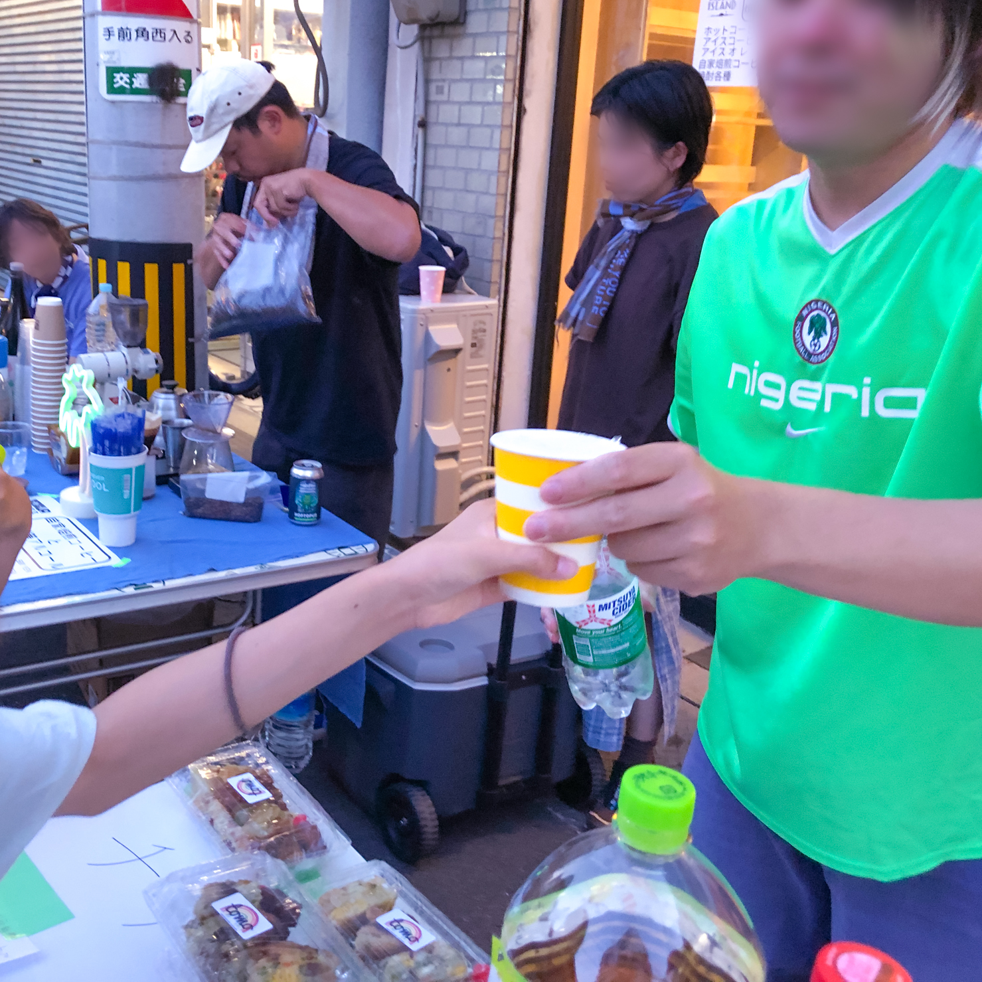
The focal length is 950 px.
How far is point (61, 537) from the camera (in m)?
2.520
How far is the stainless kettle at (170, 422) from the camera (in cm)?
307.6
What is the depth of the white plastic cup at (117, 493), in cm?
251.4
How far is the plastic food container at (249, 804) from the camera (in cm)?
158.8
